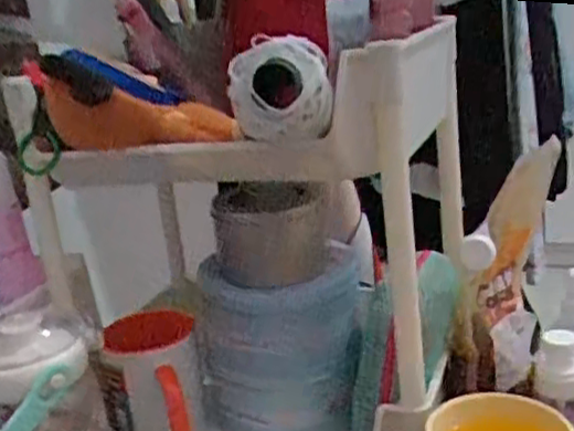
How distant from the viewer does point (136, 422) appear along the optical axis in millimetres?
606

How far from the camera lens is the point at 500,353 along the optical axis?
0.57 m

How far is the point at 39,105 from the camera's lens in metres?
0.51

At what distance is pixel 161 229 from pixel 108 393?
0.21 metres

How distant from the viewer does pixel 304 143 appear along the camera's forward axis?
43.0cm

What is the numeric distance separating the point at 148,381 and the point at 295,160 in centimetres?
23.9

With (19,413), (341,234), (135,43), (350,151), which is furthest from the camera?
(341,234)

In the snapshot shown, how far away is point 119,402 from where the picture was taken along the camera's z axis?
23.67 inches

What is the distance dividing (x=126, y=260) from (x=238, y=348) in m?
0.30

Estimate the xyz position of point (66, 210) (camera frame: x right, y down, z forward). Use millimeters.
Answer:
(-251, -6, 859)

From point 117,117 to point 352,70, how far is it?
159mm

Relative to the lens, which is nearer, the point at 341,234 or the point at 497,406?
the point at 497,406

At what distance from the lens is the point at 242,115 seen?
1.403 ft

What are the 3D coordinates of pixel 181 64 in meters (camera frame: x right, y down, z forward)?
(-0.081, -0.116, 0.583)

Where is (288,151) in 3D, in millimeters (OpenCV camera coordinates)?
(1, -37, 445)

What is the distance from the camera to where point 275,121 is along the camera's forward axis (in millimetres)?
414

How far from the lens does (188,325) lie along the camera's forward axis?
66.4 centimetres

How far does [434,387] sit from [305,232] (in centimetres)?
15.4

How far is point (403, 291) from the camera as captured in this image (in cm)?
51.9

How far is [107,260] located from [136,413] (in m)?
0.30

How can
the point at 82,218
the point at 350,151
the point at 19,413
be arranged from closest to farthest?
the point at 19,413, the point at 350,151, the point at 82,218

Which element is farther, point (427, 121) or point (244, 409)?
point (244, 409)

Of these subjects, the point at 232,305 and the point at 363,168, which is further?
the point at 232,305
